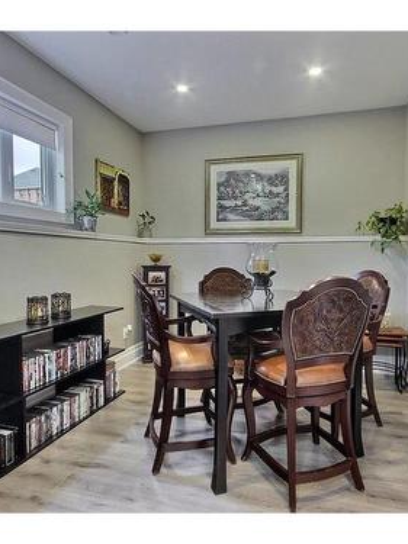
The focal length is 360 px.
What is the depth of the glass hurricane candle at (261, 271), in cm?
243.2
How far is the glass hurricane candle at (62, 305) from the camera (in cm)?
266.6
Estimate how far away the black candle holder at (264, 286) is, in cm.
241.6
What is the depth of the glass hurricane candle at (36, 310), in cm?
238.2
